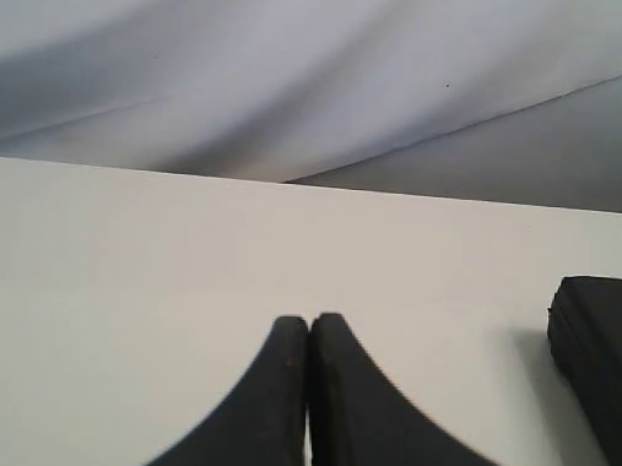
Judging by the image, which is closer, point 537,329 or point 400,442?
point 400,442

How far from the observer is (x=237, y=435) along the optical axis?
7.3cm

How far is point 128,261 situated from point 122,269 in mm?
12

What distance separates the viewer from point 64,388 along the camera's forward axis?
40.1 cm

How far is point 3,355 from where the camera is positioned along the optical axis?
42.5 centimetres

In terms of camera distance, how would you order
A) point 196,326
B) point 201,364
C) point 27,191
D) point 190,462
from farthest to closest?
point 27,191 → point 196,326 → point 201,364 → point 190,462

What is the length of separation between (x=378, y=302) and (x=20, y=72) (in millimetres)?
705

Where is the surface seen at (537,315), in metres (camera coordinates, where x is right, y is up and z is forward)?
(0.188, -0.068, 0.507)

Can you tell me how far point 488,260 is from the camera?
23.04 inches

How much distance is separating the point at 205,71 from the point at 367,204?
383mm

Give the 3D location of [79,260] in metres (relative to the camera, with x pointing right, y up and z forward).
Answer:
(-0.207, -0.025, 0.540)

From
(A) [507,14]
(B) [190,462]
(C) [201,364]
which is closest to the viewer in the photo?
(B) [190,462]

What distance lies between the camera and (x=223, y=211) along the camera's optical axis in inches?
25.32

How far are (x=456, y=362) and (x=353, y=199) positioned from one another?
284 millimetres

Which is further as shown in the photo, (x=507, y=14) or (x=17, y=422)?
(x=507, y=14)

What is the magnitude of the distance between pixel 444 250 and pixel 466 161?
407mm

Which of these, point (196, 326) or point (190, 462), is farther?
point (196, 326)

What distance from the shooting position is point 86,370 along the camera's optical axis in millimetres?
416

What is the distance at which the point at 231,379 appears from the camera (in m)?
0.416

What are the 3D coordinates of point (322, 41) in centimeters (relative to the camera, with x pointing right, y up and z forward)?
(1.6, 28.1, 88.0)

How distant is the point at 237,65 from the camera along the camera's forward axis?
901 millimetres

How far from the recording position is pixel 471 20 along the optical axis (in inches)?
33.80

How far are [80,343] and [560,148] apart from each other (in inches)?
30.69
